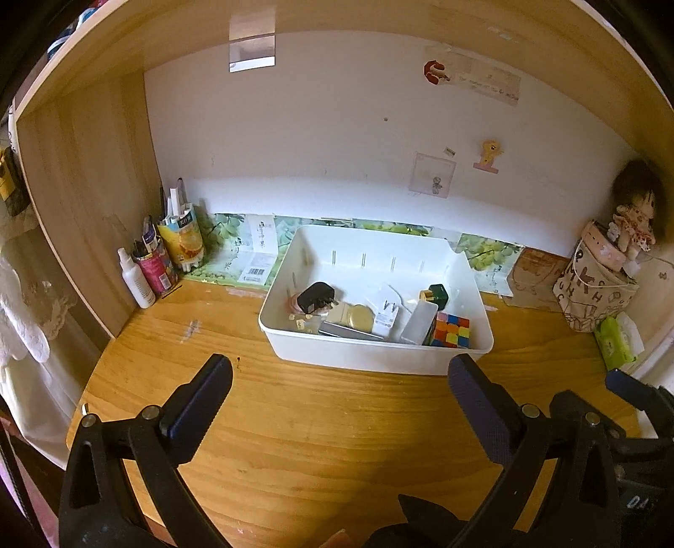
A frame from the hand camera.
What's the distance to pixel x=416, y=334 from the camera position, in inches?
Maybe 13.4in.
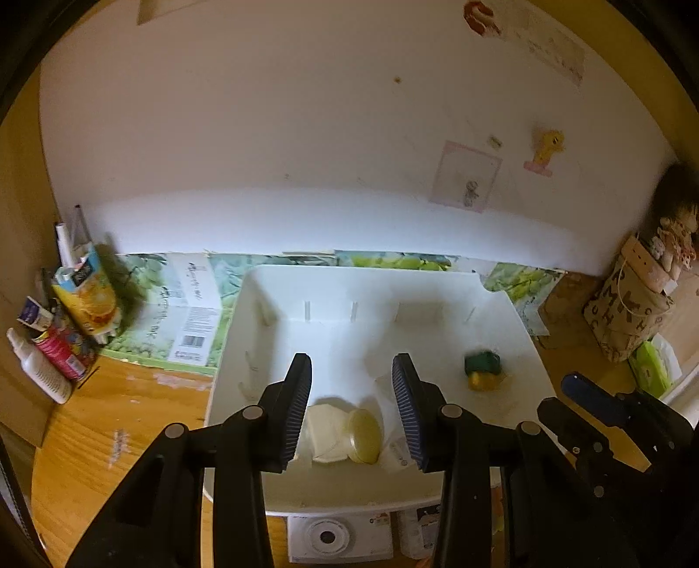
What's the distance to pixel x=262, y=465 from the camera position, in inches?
Maybe 2.4in.
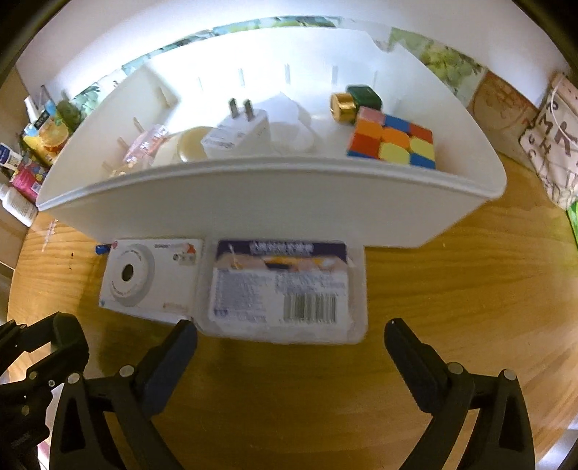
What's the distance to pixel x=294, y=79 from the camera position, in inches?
Maybe 9.6in.
